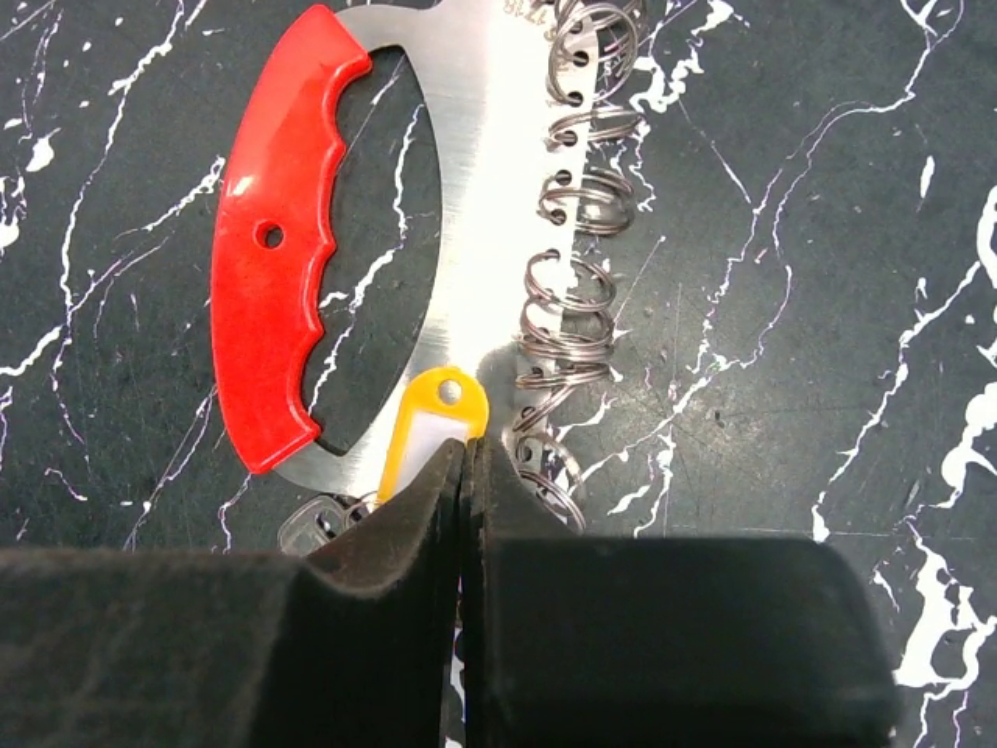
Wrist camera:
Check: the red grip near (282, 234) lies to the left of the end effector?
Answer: yes
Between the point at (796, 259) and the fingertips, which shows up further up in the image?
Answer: In the image, the point at (796, 259) appears further up.
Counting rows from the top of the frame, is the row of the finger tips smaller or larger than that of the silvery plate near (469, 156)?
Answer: The row number is larger for the finger tips.
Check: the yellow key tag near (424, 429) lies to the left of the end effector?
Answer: yes
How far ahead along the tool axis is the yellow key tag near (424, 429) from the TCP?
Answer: Around 0.5 centimetres forward.
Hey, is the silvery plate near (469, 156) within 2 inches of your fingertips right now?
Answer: no
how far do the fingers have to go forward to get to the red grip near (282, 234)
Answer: Looks like 4.4 centimetres.
